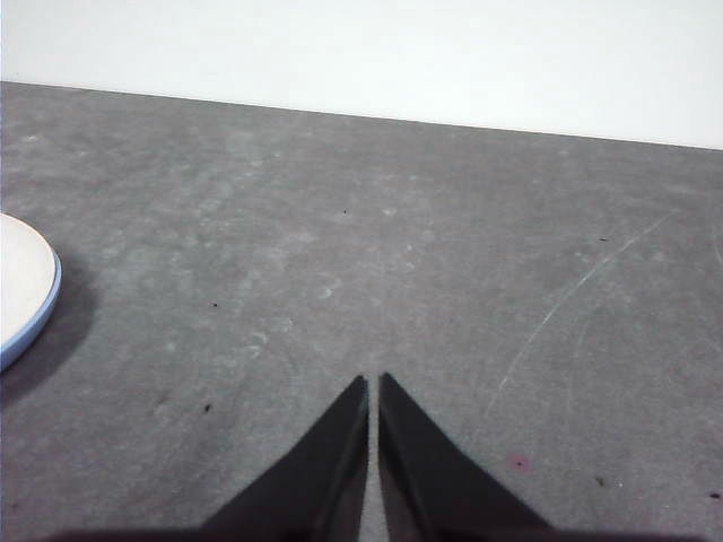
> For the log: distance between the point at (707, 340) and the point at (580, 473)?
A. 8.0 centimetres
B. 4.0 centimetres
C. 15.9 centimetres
C.
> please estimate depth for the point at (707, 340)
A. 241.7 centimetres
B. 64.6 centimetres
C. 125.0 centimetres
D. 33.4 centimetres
D.
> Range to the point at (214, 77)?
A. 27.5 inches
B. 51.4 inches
A.
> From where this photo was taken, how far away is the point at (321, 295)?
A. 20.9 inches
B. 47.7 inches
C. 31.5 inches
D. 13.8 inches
D.
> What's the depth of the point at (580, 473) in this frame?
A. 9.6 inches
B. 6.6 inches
A.
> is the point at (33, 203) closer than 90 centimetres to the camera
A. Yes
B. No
A.
